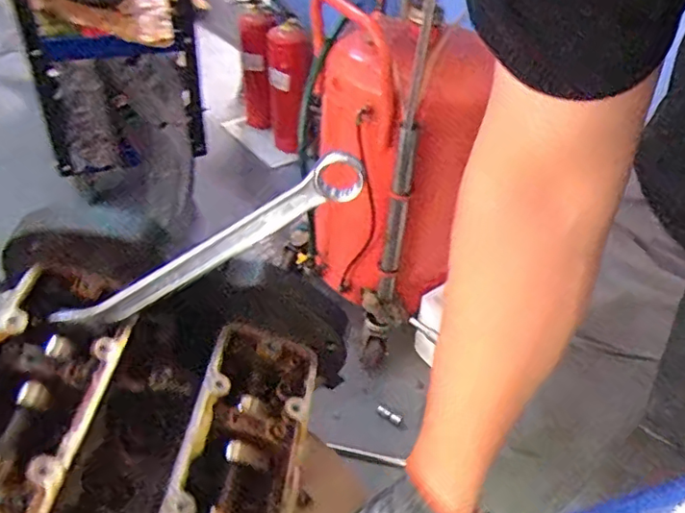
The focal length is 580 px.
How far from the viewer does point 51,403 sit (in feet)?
1.37

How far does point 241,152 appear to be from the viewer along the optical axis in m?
1.88

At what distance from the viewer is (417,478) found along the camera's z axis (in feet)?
1.36

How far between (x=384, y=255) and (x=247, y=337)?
0.74 m

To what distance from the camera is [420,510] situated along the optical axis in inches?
15.92

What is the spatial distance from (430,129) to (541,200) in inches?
29.31

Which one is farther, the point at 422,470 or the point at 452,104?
the point at 452,104

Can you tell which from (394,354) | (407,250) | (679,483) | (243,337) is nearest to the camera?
(679,483)

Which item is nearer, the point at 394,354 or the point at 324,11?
the point at 324,11

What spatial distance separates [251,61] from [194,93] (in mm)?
456

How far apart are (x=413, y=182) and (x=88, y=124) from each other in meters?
1.09

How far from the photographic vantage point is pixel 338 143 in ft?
4.11

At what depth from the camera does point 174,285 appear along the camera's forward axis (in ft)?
1.42

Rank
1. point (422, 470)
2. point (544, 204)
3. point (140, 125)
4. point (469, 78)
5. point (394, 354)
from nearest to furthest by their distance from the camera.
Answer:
1. point (544, 204)
2. point (422, 470)
3. point (469, 78)
4. point (394, 354)
5. point (140, 125)

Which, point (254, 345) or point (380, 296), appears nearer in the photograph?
point (254, 345)

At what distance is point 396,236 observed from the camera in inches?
45.65

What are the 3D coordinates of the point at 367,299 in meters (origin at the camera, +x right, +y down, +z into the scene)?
(0.057, 0.095, 1.286)

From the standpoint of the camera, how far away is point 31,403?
408mm

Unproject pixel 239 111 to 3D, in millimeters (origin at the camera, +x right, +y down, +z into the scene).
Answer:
(-368, -517, 2086)

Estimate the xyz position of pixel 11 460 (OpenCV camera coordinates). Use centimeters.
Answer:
(-21.1, 13.0, 37.8)

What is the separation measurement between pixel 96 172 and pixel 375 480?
107.6cm

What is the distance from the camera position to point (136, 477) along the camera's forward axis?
1.524ft

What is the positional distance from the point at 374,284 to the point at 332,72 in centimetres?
46.1
